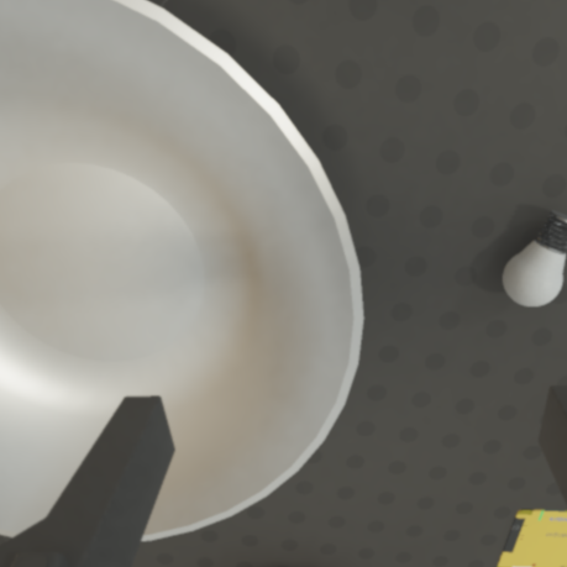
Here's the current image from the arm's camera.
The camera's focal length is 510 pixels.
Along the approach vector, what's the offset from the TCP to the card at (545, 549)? Roughly 9.0 centimeters
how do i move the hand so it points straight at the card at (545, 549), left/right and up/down 10.6 centimeters right / 17.9 centimeters down
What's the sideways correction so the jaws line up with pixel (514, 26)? 5.2 centimeters right
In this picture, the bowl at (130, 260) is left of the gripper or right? Left
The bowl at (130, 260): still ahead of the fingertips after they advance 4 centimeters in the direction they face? Yes
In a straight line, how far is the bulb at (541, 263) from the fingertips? Roughly 10.7 centimeters
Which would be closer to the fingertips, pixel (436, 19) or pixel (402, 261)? Pixel (402, 261)
